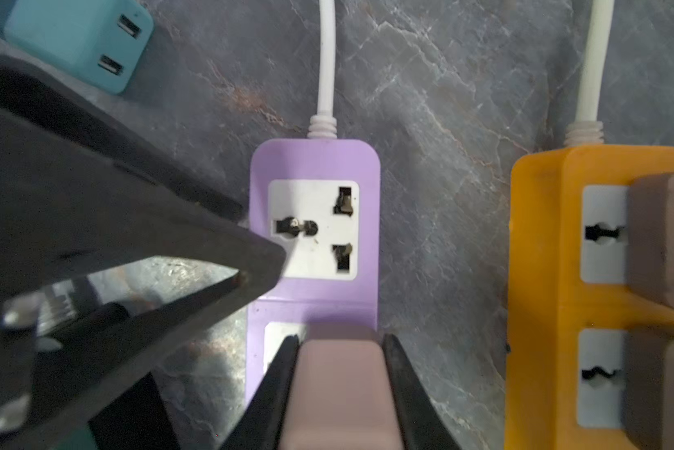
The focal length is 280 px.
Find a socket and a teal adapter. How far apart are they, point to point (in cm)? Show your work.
Socket: at (604, 199), depth ≈ 10.2 cm
Teal adapter: at (55, 10), depth ≈ 11.1 cm
Gap across the image ≈ 22.4 cm
Depth gap = 11.1 - 10.2 = 0.9 cm
Straight-line distance = sqrt(gap across the image^2 + depth gap^2) = sqrt(22.4^2 + 0.9^2) = 22.4 cm
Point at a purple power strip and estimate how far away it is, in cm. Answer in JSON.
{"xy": [301, 300], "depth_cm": 10.2}
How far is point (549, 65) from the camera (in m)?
0.134
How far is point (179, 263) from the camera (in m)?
0.135
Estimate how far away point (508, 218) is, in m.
0.133
